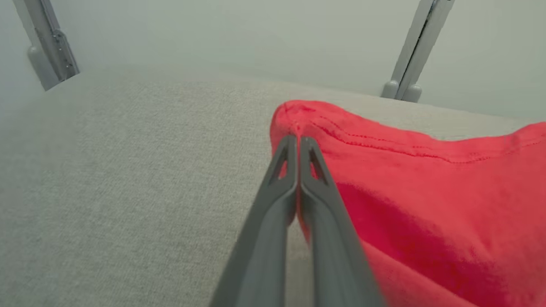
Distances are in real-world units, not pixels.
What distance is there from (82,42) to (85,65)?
0.077m

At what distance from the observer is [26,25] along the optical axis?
632mm

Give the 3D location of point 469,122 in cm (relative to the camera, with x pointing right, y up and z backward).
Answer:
(29.2, 4.5, -37.9)

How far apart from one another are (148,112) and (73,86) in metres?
0.147

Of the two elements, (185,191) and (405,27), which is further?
(405,27)

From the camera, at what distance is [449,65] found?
67.2 cm

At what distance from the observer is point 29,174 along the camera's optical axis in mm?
257

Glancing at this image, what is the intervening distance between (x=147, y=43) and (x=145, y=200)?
67.6cm

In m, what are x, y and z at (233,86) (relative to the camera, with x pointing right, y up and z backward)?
(-0.057, 0.097, -0.391)

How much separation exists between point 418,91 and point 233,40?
53.3cm

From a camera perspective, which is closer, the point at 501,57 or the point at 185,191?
the point at 185,191

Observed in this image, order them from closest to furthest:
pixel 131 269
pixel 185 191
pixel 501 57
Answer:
pixel 131 269, pixel 185 191, pixel 501 57

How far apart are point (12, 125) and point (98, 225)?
0.205m

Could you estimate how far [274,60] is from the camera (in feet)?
2.434

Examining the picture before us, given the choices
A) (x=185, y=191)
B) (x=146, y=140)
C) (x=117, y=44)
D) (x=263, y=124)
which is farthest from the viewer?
(x=117, y=44)

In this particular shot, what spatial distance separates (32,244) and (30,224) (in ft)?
0.066

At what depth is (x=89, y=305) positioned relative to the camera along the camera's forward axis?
0.616 ft

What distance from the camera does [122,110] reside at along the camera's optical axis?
0.333m

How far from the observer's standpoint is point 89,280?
7.77 inches

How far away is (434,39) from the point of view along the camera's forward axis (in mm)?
636

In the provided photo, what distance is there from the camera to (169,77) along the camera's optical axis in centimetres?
40.1

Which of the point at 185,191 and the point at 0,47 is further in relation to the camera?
the point at 0,47

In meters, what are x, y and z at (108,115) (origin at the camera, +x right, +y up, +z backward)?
(-0.193, 0.046, -0.325)
